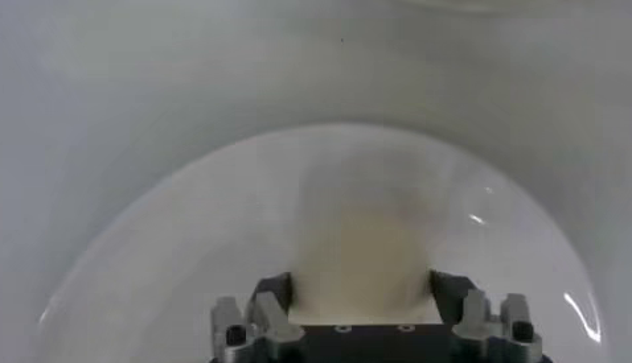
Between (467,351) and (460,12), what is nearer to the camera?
(467,351)

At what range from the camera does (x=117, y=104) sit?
227mm

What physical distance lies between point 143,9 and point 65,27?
3.8cm

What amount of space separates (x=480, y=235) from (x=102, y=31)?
0.739 feet

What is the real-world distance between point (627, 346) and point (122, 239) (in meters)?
0.305

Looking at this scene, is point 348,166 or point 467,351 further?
point 348,166

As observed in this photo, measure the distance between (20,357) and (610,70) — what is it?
36.6 centimetres

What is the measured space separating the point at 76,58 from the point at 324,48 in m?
0.126

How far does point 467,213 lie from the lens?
233 millimetres

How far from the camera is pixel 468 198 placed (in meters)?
0.231

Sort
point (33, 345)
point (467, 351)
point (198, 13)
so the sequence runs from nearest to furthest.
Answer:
point (467, 351) → point (33, 345) → point (198, 13)

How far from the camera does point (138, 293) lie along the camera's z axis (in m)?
0.218

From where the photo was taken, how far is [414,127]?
24.5 centimetres

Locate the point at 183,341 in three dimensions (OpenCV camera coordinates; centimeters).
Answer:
(-6.8, 8.2, 22.7)

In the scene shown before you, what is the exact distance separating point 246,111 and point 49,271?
5.01 inches

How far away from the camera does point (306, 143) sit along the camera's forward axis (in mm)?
214

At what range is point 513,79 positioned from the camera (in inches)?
9.86

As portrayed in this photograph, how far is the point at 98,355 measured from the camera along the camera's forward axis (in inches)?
8.51

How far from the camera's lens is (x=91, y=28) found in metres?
0.225

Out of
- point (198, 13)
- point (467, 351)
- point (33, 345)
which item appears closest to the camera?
point (467, 351)

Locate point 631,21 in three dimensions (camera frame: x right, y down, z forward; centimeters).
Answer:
(19.7, -10.0, 25.7)

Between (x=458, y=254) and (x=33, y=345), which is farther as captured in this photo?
(x=458, y=254)

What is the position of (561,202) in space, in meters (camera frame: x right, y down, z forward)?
(0.150, 0.013, 0.256)
